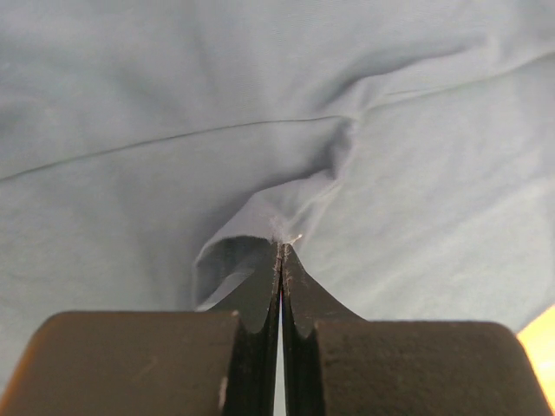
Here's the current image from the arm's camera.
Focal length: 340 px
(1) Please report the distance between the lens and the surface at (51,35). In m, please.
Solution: 0.148 metres
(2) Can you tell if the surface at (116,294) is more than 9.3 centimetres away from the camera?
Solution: yes
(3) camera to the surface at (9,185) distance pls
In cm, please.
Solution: 14.6 centimetres
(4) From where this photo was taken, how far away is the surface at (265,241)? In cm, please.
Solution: 18.1 centimetres
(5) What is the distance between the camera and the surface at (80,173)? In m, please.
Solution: 0.156 metres
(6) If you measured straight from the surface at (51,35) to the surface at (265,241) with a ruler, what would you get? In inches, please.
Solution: 5.4 inches
